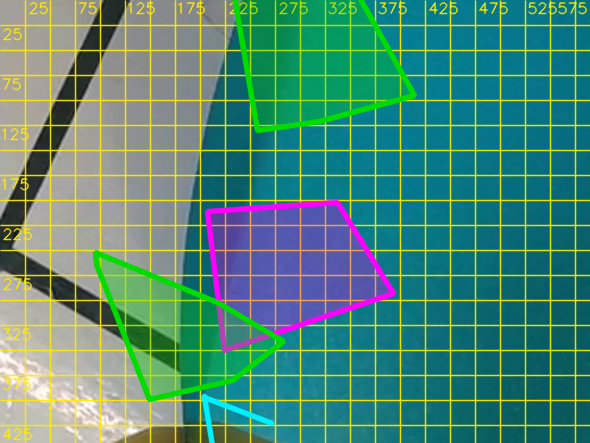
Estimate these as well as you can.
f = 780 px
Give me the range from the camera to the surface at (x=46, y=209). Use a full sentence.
The estimated depth of the surface at (x=46, y=209) from the camera is 12.1 centimetres.
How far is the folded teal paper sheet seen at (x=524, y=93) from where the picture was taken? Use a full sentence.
Relative to the camera, the folded teal paper sheet seen at (x=524, y=93) sits at a depth of 11.2 centimetres.
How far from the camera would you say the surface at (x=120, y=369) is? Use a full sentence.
The surface at (x=120, y=369) lies at roughly 12.3 centimetres from the camera.
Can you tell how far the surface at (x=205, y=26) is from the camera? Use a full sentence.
In this image, the depth of the surface at (x=205, y=26) is roughly 11.7 centimetres.
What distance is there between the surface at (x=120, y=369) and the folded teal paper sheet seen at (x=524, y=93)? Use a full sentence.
The actual distance between the surface at (x=120, y=369) and the folded teal paper sheet seen at (x=524, y=93) is close to 7.2 centimetres.
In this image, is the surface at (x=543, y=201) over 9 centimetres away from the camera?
yes
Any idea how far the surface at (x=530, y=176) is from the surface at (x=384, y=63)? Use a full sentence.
Taking depth into account, the surface at (x=530, y=176) and the surface at (x=384, y=63) are 2.5 centimetres apart.
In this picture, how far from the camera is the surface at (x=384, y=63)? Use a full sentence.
The estimated depth of the surface at (x=384, y=63) from the camera is 11.2 centimetres.
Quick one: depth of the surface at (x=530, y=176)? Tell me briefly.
The surface at (x=530, y=176) sits 11.3 centimetres from the camera.
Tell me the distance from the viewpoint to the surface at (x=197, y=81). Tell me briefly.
The depth at the surface at (x=197, y=81) is 11.8 centimetres.
